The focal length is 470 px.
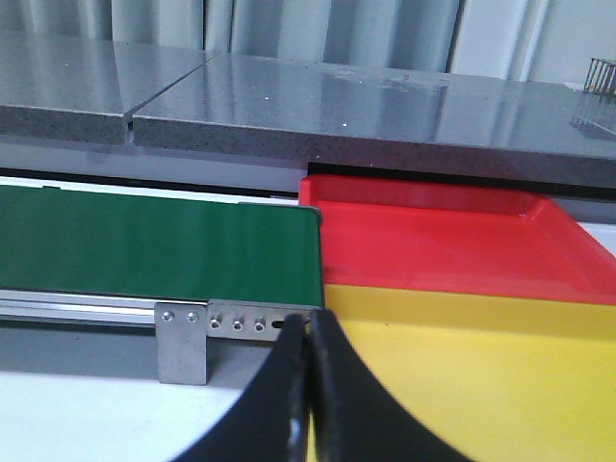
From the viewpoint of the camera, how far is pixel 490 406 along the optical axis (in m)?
0.335

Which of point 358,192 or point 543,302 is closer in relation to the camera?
point 543,302

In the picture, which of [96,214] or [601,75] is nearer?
[96,214]

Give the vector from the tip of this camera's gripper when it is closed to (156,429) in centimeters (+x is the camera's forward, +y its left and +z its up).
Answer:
(18.3, 9.6, -10.0)

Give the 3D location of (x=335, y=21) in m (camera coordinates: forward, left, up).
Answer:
(1.179, -0.074, 0.490)

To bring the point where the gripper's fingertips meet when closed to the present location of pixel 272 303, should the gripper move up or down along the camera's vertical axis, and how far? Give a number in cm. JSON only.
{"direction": "down", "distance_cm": 2.3}

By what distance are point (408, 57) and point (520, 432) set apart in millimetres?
1050

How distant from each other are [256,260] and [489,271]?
272 mm

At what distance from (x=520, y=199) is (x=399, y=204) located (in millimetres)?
153

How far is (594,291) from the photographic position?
48.2 cm

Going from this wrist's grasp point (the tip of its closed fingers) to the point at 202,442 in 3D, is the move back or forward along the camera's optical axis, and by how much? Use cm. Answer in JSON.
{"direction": "back", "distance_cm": 5.1}

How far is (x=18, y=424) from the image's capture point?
0.294m

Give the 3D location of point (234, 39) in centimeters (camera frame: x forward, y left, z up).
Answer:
(115.4, 17.2, 43.5)

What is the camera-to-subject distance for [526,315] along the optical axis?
0.406 m

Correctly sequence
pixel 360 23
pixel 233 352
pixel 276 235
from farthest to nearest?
pixel 360 23 > pixel 276 235 > pixel 233 352

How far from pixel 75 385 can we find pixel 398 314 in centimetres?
25.2

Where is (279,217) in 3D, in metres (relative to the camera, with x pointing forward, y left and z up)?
(0.424, 0.023, 0.002)

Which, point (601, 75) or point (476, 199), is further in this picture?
point (601, 75)

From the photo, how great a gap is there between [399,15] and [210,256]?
100.0cm

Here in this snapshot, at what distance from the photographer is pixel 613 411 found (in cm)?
33.9

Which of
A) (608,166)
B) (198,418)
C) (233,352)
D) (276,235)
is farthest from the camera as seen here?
(608,166)

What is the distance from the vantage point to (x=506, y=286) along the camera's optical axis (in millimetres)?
476

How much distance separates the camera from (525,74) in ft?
3.697

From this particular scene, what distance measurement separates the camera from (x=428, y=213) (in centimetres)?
61.7

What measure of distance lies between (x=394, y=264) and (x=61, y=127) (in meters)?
0.429

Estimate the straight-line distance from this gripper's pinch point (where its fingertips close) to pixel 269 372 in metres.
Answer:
0.033

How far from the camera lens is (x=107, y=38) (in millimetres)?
1177
